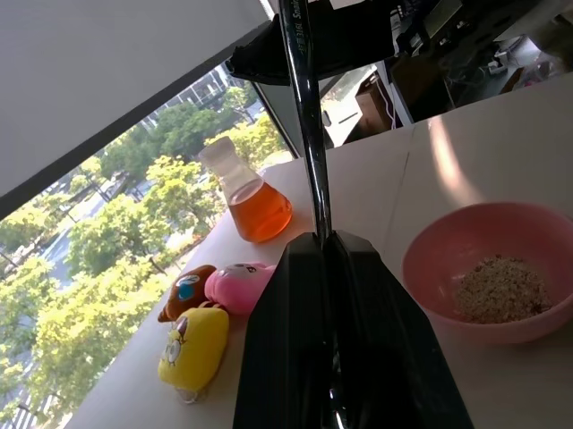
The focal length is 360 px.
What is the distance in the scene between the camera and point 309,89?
0.10 meters

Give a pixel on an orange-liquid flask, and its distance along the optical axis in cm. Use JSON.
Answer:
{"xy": [248, 191], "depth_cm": 52.3}

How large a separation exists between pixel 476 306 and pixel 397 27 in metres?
0.22

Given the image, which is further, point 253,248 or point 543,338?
point 253,248

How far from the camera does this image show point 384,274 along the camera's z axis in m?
0.07

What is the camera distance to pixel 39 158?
711mm

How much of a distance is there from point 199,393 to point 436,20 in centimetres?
37.9

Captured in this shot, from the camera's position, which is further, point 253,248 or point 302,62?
point 253,248

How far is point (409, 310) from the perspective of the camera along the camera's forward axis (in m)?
0.07

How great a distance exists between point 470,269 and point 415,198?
5.56 inches

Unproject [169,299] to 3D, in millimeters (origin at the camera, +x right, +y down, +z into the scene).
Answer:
(-153, 109, 452)

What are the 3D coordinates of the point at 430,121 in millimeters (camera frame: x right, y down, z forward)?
(226, -151, 565)

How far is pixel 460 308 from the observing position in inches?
11.07

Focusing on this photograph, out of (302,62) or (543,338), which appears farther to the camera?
(543,338)

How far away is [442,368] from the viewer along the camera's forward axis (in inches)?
2.29

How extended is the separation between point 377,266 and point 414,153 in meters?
0.48

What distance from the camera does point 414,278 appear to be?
298 mm

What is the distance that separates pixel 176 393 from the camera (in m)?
0.38
